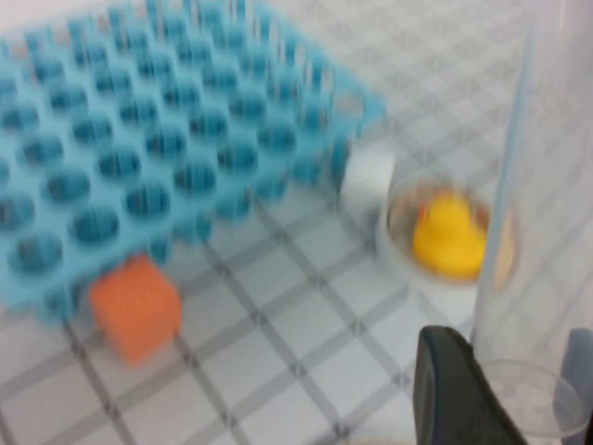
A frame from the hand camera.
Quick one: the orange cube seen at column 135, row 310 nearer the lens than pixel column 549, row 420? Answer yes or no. No.
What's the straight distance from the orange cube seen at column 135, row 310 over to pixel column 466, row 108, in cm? 34.9 centimetres.
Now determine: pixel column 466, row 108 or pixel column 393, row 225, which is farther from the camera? Pixel column 466, row 108.
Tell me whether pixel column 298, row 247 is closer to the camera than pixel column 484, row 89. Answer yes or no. Yes.
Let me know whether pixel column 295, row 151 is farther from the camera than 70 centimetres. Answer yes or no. No.
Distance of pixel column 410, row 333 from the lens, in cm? 35.7 centimetres.
